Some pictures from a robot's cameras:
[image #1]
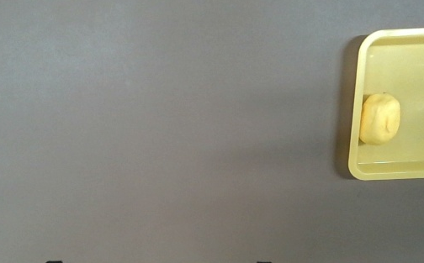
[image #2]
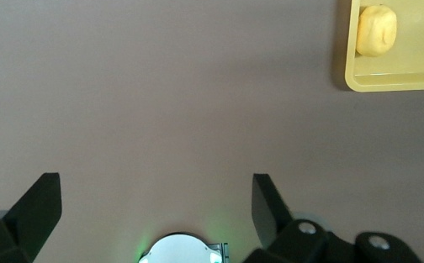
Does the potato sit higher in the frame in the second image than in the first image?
yes
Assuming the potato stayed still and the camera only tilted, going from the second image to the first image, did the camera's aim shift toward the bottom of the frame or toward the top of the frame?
toward the top of the frame
